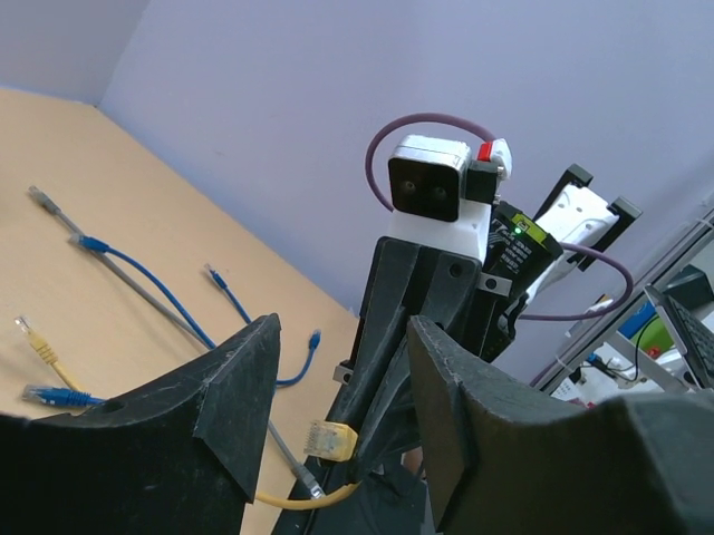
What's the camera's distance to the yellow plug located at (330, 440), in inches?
6.9 in
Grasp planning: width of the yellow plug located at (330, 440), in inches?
0.8 in
